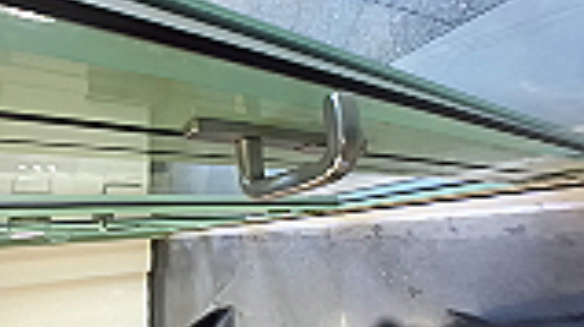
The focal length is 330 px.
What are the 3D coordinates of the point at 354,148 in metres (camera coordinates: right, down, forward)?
(0.038, -0.009, 0.203)

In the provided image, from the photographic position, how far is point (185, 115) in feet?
0.84

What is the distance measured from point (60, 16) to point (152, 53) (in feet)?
0.15

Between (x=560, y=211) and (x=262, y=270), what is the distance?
1.78m

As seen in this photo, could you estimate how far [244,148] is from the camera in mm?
293

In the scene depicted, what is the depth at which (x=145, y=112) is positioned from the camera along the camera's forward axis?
0.24 meters

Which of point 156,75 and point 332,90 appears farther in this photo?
point 332,90

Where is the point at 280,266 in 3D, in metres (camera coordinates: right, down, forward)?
(-0.070, 0.662, 2.127)

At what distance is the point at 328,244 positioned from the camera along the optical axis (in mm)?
1759

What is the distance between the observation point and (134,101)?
0.739ft

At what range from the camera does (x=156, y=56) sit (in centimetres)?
19.1

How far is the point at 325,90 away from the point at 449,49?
123.4 centimetres

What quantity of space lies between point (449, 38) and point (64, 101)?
1.38 m

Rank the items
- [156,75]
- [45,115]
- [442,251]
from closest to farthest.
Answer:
1. [156,75]
2. [45,115]
3. [442,251]

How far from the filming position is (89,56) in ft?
0.58

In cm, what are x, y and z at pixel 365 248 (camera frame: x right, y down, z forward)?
(34.3, 39.5, 154.2)

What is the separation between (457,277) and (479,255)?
11.9 cm

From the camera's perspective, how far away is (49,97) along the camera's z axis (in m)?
0.21

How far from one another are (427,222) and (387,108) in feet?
3.64

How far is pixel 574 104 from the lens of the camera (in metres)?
0.94

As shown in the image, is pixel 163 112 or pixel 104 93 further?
pixel 163 112

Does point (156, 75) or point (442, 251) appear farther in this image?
point (442, 251)

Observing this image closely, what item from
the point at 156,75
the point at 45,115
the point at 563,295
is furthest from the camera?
the point at 563,295
